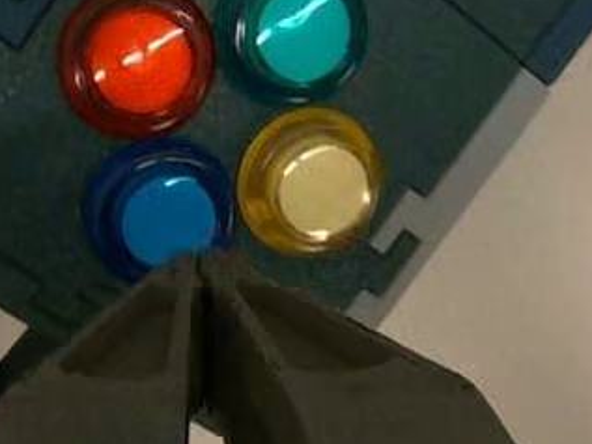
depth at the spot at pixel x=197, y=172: 16.7 centimetres
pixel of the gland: Gland not found
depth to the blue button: 16.4 centimetres
